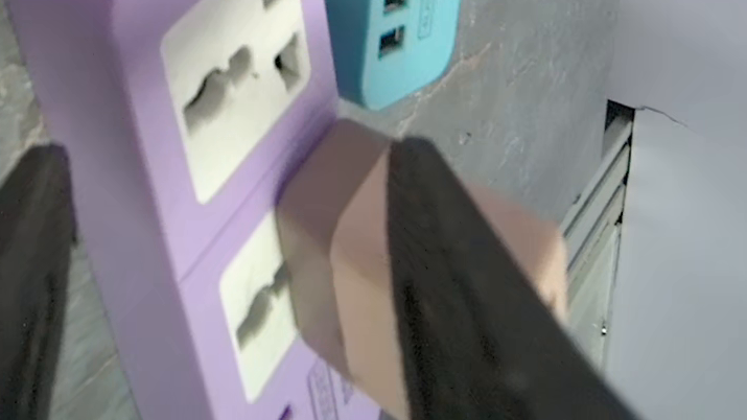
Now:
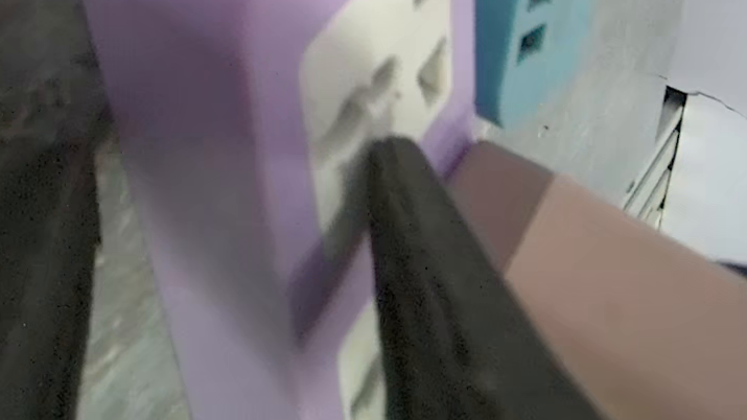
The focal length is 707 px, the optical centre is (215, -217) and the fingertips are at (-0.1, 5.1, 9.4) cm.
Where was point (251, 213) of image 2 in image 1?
[135, 166]
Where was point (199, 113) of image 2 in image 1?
[93, 90]
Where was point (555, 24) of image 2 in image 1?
[415, 26]
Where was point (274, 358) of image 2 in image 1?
[164, 281]
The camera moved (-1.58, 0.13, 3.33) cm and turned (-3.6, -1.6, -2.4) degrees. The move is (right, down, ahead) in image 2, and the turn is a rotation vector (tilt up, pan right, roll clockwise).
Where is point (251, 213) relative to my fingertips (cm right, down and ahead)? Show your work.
Match in image 1: (135, 166)
Lens distortion: small
Without the rotation = (135, 166) rotated by (3.6, 1.6, 2.4) degrees = (143, 106)
Shift in x = 143 − 251 = -108 px
Pixels from centre = 143 − 215 = -72 px
Depth = (focal length × move right − pixels from centre × move ahead) ÷ shift = (707 × (-1.58) − (-72) × 3.33) ÷ (-108) = (-1117.06 − (-239.76)) ÷ (-108) = -877.3 ÷ (-108) = 8.1 cm
Right of the camera ≈ 0.4 cm
Down from the camera ≈ 4.6 cm
Offset = (right, down, depth) − fingertips = (0.4, 4.6, 8.1) − (-0.1, 5.1, 9.4) = (0.5, -0.5, -1.3) cm
Is that point where the fingertips would close? yes
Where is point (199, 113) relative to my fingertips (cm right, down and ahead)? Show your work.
Match in image 1: (93, 90)
Lens distortion: small
Without the rotation = (93, 90) rotated by (3.6, 1.6, 2.4) degrees = (105, 33)
Shift in x = 105 − 199 = -94 px
Pixels from centre = 105 − 215 = -110 px
Depth = (focal length × move right − pixels from centre × move ahead) ÷ shift = (707 × (-1.58) − (-110) × 3.33) ÷ (-94) = (-1117.06 − (-366.3)) ÷ (-94) = -750.76 ÷ (-94) = 8.0 cm
Right of the camera ≈ -0.2 cm
Down from the camera ≈ 3.5 cm
Offset = (right, down, depth) − fingertips = (-0.2, 3.5, 8.0) − (-0.1, 5.1, 9.4) = (-0.1, -1.6, -1.4) cm
Is that point where the fingertips would close? no
